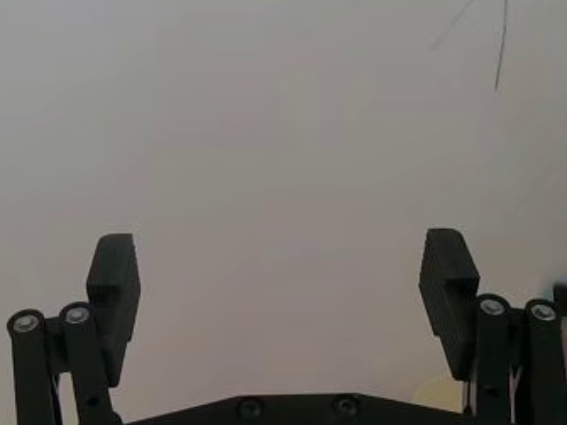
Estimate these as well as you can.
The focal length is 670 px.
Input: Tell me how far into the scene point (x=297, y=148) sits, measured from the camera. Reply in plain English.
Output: That's 53.8 cm.
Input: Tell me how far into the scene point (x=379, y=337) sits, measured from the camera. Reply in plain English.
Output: That's 61.8 cm.
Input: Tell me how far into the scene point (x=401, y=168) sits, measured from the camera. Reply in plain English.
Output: That's 60.2 cm.
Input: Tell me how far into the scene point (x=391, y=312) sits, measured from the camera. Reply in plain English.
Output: That's 62.1 cm.
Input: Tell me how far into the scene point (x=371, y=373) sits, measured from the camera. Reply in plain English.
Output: That's 61.7 cm.
